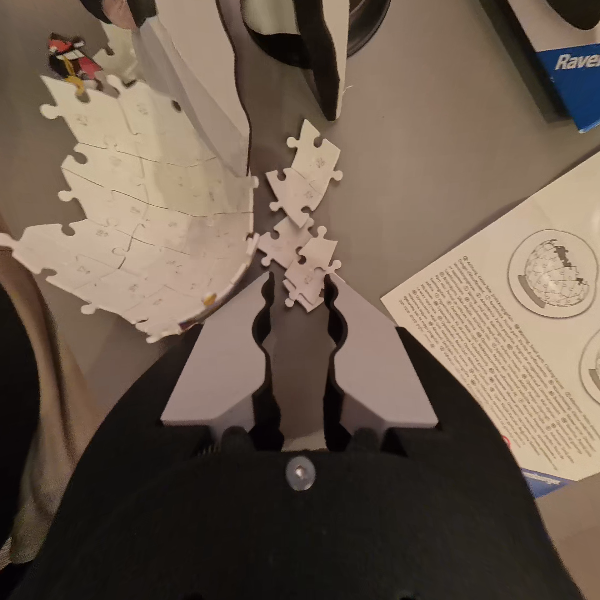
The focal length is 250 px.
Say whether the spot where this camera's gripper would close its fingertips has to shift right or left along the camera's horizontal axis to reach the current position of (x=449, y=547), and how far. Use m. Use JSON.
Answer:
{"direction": "right", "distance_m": 0.024}

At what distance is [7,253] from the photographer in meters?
0.199

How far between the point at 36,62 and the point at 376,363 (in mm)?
282

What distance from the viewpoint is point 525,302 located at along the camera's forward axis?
0.478 ft

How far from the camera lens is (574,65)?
0.121m

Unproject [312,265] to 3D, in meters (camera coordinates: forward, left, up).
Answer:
(0.157, -0.008, 0.021)

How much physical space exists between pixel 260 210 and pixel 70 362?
0.199 m

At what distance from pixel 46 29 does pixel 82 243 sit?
0.524ft

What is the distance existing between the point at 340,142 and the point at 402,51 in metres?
0.063

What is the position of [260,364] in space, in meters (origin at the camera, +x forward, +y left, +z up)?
(0.078, 0.012, -0.020)

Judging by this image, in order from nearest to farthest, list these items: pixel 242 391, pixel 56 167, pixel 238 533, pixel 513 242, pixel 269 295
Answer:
pixel 238 533, pixel 242 391, pixel 269 295, pixel 513 242, pixel 56 167

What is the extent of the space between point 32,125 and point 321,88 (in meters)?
0.194

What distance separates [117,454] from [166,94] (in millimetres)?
135

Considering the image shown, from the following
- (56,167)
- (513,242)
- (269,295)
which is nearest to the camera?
(269,295)

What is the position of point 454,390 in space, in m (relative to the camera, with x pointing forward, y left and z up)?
(0.071, -0.044, -0.025)

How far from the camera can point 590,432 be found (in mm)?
143

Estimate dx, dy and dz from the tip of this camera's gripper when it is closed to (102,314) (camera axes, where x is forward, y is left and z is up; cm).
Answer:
(1.6, 13.3, -2.5)

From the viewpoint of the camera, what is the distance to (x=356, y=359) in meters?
0.080

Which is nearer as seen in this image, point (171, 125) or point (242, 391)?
point (242, 391)

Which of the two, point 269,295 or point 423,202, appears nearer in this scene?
point 269,295

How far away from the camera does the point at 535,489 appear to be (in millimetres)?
149

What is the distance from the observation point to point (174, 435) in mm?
60

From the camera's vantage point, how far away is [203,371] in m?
0.075

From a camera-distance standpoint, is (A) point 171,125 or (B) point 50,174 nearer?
(A) point 171,125

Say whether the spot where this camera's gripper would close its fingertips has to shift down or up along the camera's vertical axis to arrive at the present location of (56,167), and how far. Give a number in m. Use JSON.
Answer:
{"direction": "up", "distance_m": 0.074}

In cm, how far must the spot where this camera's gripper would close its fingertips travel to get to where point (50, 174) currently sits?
18.3

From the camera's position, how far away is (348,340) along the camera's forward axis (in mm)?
88
